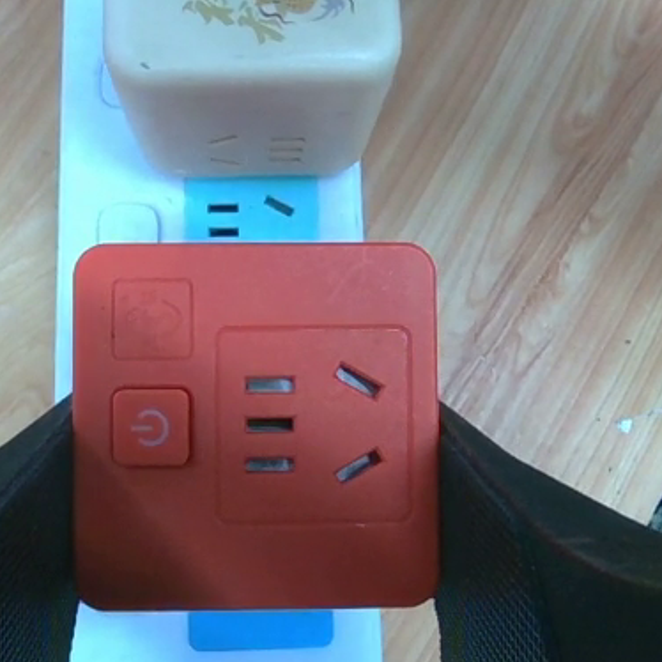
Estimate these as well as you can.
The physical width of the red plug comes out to 2.3 inches.
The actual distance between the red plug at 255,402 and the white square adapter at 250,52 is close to 2.5 inches.
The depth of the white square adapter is 5.5 inches.
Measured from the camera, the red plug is 4.8 inches away.
